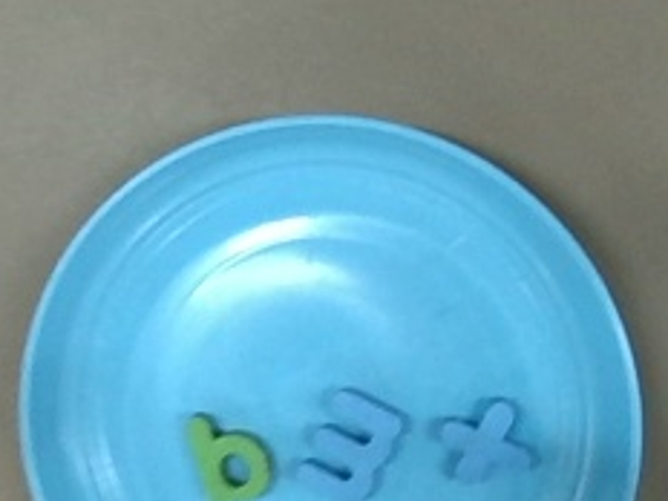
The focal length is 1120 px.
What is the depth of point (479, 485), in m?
0.367
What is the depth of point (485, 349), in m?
0.363
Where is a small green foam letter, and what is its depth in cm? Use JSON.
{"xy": [228, 459], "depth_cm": 38.5}
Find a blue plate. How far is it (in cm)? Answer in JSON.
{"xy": [332, 401], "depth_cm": 37.1}
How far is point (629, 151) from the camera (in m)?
0.353
